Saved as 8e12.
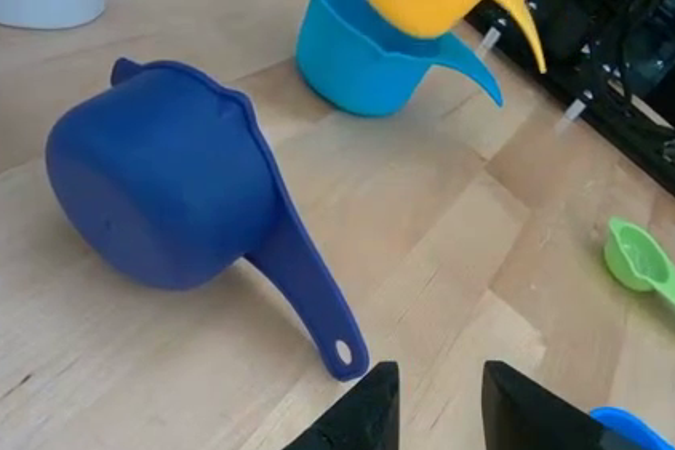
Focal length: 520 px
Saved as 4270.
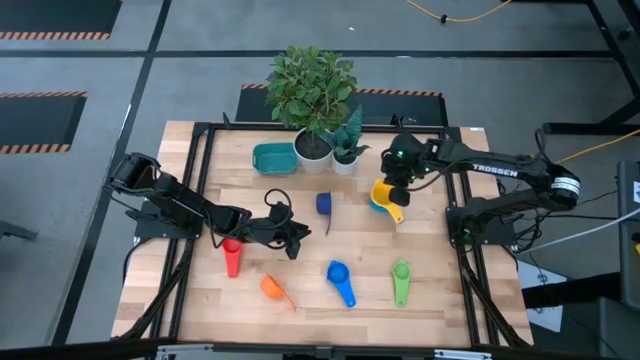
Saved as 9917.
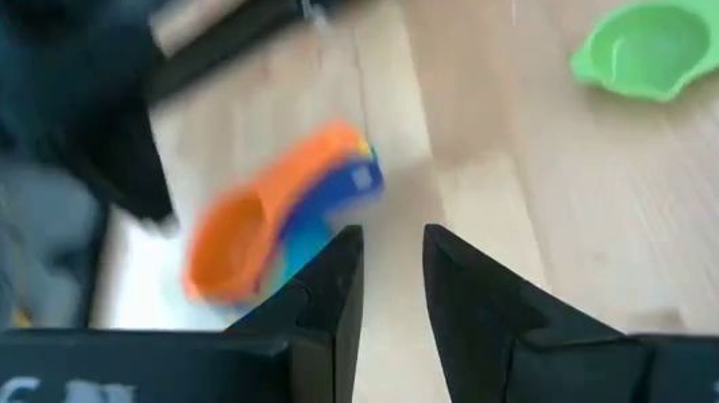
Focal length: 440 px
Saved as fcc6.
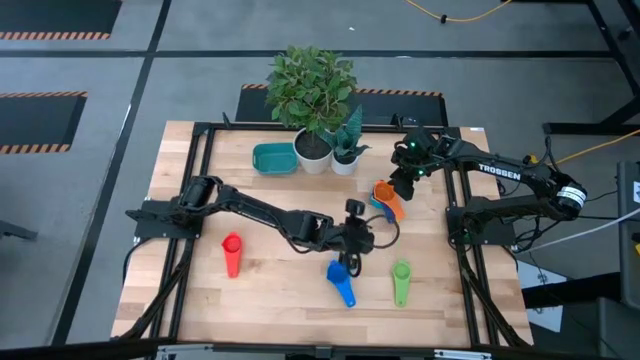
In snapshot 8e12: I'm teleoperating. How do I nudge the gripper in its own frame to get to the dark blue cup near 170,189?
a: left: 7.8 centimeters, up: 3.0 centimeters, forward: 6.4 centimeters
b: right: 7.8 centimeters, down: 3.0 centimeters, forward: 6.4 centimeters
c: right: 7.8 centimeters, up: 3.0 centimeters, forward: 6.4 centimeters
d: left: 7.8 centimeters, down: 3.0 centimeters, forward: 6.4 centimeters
a
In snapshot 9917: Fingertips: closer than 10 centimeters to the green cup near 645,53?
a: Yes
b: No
b
